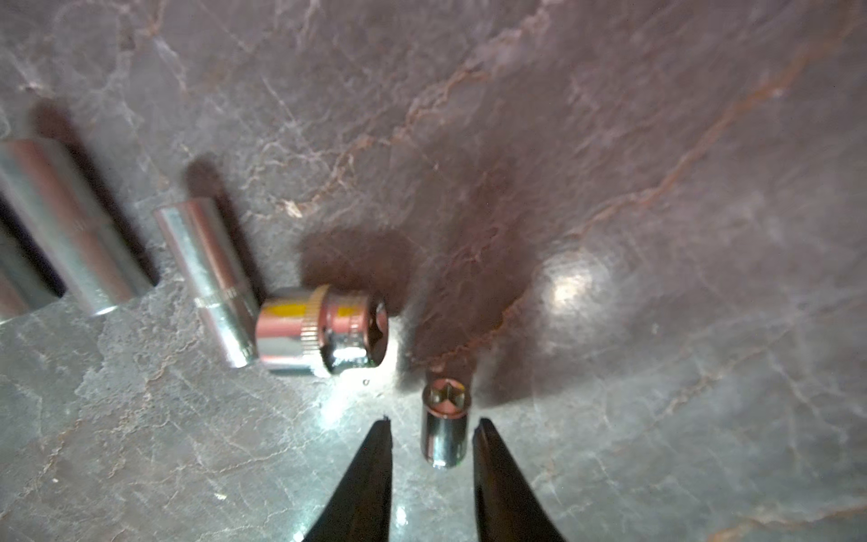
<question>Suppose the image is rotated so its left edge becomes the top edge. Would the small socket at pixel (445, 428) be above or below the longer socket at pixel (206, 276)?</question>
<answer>below</answer>
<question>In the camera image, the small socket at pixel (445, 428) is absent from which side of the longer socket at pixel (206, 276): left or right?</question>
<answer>left</answer>
